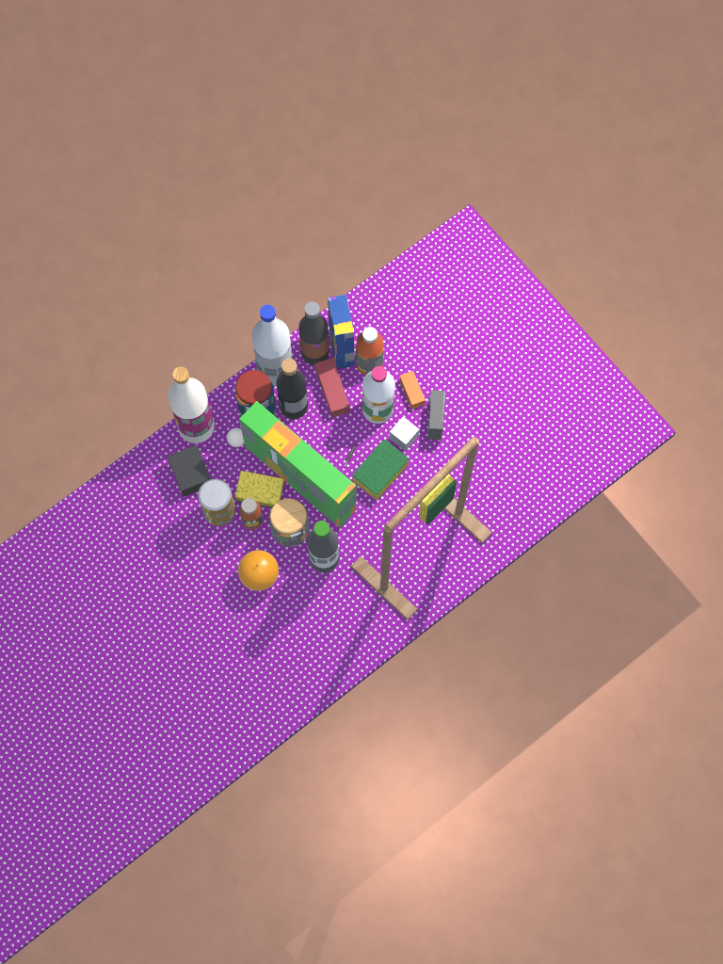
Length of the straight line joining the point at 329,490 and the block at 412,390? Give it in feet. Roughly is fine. 1
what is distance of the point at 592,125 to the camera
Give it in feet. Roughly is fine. 14
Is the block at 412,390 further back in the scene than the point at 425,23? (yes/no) No
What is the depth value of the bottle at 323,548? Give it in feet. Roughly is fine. 10
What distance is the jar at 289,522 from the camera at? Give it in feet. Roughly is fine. 10
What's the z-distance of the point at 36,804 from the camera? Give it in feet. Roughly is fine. 10
